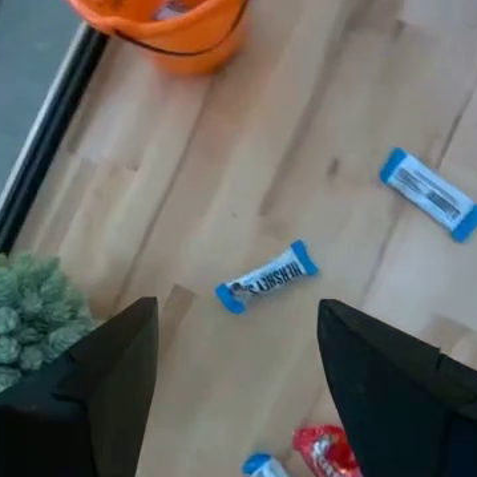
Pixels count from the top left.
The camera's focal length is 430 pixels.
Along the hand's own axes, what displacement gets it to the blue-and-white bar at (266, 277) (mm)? 48 mm to the right; 107 mm down; 259 mm forward.
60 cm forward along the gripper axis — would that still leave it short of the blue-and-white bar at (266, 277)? No.
